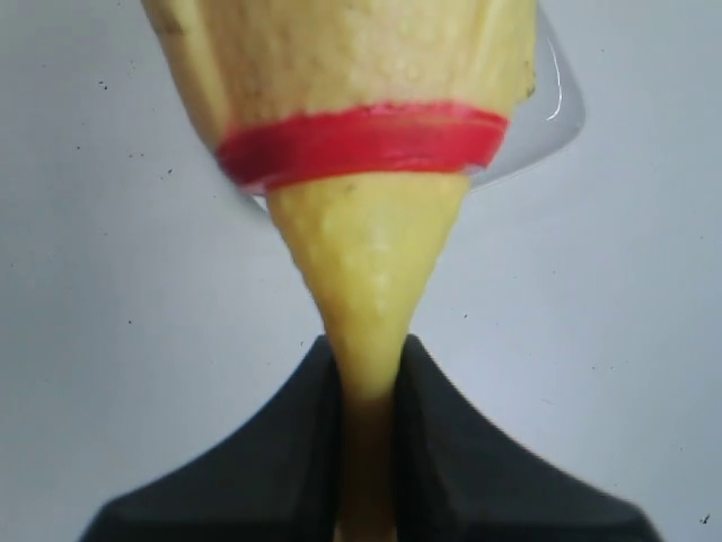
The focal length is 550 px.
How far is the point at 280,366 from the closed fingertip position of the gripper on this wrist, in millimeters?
206

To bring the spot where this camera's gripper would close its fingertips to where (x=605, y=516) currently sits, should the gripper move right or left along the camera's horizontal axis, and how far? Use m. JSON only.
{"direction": "right", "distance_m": 0.022}

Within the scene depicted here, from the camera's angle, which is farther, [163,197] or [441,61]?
[163,197]

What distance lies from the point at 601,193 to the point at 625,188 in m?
0.019

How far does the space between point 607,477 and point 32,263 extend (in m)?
0.354

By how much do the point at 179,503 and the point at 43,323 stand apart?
286 mm

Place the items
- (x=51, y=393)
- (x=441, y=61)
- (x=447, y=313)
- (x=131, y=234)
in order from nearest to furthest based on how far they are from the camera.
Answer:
(x=441, y=61) < (x=51, y=393) < (x=131, y=234) < (x=447, y=313)

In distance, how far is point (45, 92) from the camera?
0.326 meters

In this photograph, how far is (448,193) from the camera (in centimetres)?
10.1

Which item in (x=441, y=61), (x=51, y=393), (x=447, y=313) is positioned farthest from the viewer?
(x=447, y=313)

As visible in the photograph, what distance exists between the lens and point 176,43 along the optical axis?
0.093 m

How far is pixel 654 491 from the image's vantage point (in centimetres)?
34.4

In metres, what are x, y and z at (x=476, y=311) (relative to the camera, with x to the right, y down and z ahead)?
(0.073, 0.039, 0.348)

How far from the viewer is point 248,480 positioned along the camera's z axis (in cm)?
6.2

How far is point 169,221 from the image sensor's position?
0.323 metres

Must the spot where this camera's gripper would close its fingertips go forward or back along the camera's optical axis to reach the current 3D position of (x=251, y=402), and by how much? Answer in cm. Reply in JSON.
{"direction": "forward", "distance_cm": 19.0}

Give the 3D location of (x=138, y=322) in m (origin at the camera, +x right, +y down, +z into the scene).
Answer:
(-0.122, 0.040, 0.308)

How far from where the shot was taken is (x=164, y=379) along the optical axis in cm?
30.4

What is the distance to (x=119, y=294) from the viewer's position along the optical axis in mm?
309

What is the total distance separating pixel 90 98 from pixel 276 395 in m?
0.303

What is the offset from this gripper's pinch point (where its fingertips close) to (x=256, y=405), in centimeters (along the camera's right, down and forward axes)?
(-5.9, 5.4, 19.0)

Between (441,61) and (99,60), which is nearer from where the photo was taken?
(441,61)

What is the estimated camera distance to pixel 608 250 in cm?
37.5

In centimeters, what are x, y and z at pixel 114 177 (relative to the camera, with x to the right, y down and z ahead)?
(-14.1, -4.1, 32.2)

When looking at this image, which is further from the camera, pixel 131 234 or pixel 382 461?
pixel 131 234

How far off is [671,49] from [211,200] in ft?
1.169

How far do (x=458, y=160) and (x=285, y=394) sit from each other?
0.048 meters
